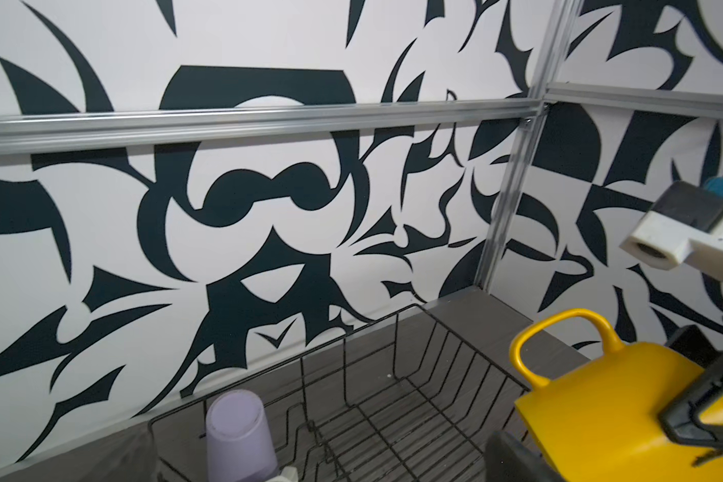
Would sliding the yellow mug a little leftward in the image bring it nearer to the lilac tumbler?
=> Yes.
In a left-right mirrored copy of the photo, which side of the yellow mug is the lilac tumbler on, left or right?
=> Right.
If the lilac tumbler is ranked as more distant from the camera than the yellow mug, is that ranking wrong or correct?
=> Correct.
